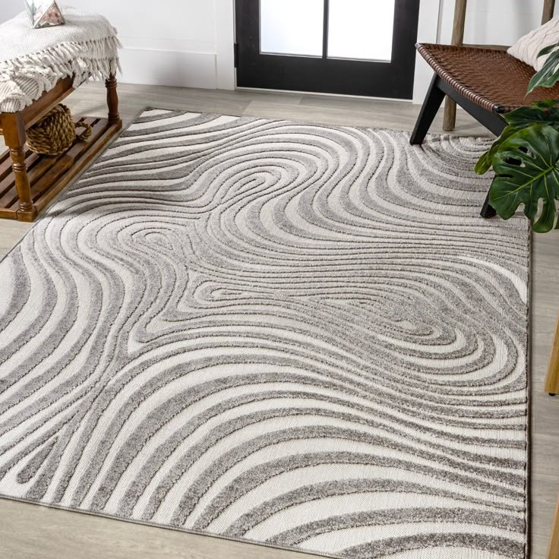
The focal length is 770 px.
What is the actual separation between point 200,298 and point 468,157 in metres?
1.35

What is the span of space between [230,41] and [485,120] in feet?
4.62

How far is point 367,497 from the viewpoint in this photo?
5.32ft

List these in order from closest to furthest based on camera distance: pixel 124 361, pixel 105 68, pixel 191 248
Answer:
pixel 124 361
pixel 191 248
pixel 105 68

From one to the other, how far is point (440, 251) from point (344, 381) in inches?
28.1

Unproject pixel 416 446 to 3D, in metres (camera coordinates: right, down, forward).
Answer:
(0.31, 0.38, 1.74)

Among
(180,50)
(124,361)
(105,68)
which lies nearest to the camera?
(124,361)

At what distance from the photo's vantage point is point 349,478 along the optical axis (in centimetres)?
166

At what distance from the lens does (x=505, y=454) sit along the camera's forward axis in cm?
173

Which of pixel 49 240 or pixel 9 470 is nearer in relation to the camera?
pixel 9 470

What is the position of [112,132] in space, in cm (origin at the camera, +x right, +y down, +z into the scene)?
(-69, -60, 316)

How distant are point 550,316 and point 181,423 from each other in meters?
1.08

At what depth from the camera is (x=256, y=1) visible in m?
3.38

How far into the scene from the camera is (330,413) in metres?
1.82

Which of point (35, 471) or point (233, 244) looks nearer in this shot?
point (35, 471)

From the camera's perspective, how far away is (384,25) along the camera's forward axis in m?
3.33

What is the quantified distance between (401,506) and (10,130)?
5.46ft

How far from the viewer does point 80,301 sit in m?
2.20

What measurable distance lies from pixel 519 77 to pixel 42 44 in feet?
5.42

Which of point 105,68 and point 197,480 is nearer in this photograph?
point 197,480

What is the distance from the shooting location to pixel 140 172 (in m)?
2.87

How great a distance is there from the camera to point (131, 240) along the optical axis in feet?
8.13

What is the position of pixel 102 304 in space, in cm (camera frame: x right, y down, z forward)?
(-50, 7, 219)
